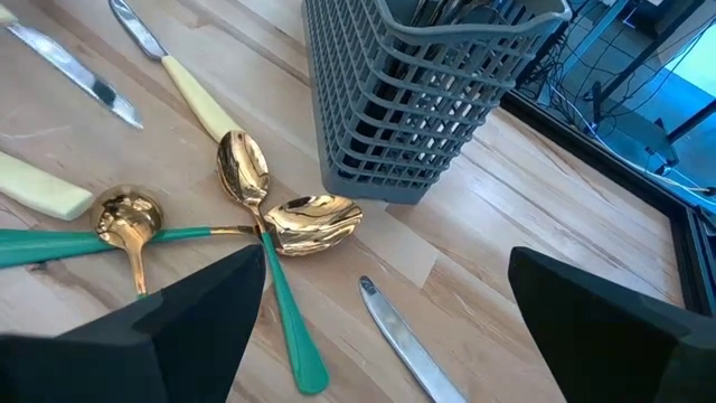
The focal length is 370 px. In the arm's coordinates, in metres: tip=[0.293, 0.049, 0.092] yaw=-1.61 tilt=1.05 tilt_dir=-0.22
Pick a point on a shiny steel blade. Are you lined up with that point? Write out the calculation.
Shiny steel blade: pixel (439, 386)
Spot straight below the gripper: (311, 357)
Gap right in the image ≈ 0.075 m
Gap up in the image ≈ -0.009 m
Image right, in the arm's axes = (cos(yaw), sin(yaw)) = (cos(-1.61), sin(-1.61)) = (-0.039, -0.999)
Image up, in the arm's axes = (-sin(yaw), cos(yaw)) = (0.999, -0.039)
Move = gap right × image right + gap up × image up = 0.075 × (-0.039, -0.999) + (-0.009) × (0.999, -0.039) = (-0.012, -0.075) m
Goal = tip + move = (0.293, 0.049) + (-0.012, -0.075) = (0.281, -0.026) m
Distance to move = √((-0.012)² + (-0.075)²) = 0.076 m
Lined up (within 0.02 m)? 0.076 ≥ 0.02, so no
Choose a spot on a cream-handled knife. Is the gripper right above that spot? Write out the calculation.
Cream-handled knife: pixel (34, 188)
Spot straight below the gripper: (311, 357)
Gap right in the image ≈ -0.156 m
Gap up in the image ≈ 0.067 m
Image right, in the arm's axes = (cos(yaw), sin(yaw)) = (cos(-1.61), sin(-1.61)) = (-0.039, -0.999)
Image up, in the arm's axes = (-sin(yaw), cos(yaw)) = (0.999, -0.039)
Move = gap right × image right + gap up × image up = -0.156 × (-0.039, -0.999) + 0.067 × (0.999, -0.039) = (0.073, 0.153) m
Goal = tip + move = (0.293, 0.049) + (0.073, 0.153) = (0.366, 0.202) m
Distance to move = √(0.073² + 0.153²) = 0.170 m
Lined up (within 0.02 m)? 0.170 ≥ 0.02, so no
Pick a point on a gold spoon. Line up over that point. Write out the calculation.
Gold spoon: pixel (128, 216)
Spot straight below the gripper: (311, 357)
Gap right in the image ≈ -0.110 m
Gap up in the image ≈ 0.062 m
Image right, in the arm's axes = (cos(yaw), sin(yaw)) = (cos(-1.61), sin(-1.61)) = (-0.039, -0.999)
Image up, in the arm's axes = (-sin(yaw), cos(yaw)) = (0.999, -0.039)
Move = gap right × image right + gap up × image up = -0.110 × (-0.039, -0.999) + 0.062 × (0.999, -0.039) = (0.066, 0.107) m
Goal = tip + move = (0.293, 0.049) + (0.066, 0.107) = (0.359, 0.156) m
Distance to move = √(0.066² + 0.107²) = 0.126 m
Already lined up (within 0.02 m)? 0.126 ≥ 0.02, so no
